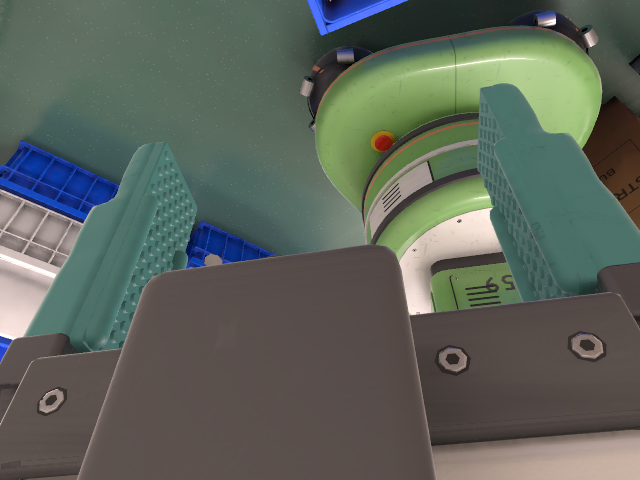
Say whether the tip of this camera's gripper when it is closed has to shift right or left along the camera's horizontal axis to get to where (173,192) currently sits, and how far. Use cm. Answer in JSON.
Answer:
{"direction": "left", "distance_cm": 4.7}

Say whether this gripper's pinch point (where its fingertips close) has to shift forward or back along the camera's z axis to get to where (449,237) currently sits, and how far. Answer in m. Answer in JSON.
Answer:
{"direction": "forward", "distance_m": 0.633}

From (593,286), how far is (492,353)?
3.2 centimetres

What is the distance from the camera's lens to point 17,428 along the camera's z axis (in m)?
0.073

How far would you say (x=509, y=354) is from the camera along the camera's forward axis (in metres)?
0.067

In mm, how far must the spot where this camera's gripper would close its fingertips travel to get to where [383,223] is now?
671

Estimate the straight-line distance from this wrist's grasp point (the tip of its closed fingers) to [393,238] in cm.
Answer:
65.6

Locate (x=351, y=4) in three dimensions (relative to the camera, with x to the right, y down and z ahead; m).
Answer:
(0.051, -0.380, 0.788)

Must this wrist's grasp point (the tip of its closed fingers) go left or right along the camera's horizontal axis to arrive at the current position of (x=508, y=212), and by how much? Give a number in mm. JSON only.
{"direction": "right", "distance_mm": 47}

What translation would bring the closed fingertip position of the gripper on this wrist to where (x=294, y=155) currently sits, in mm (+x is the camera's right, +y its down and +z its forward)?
(-68, -193, 1117)

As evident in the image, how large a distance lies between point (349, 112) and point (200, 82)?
0.426 meters

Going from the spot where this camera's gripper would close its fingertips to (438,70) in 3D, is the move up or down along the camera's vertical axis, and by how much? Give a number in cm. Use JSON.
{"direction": "up", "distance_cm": 26.7}

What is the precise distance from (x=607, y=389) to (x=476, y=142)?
79.4cm

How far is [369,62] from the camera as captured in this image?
0.878m

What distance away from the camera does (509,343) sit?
2.68 inches

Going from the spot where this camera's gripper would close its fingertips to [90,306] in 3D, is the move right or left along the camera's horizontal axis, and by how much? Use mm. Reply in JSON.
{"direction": "left", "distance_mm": 51}

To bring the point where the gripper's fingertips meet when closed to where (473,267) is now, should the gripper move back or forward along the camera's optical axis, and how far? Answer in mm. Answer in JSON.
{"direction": "forward", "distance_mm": 635}

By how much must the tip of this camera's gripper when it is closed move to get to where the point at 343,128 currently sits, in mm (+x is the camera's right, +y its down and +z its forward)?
(43, -184, 769)

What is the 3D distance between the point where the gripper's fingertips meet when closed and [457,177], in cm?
63.4

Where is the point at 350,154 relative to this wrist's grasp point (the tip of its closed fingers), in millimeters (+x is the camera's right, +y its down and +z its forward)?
(59, -141, 809)
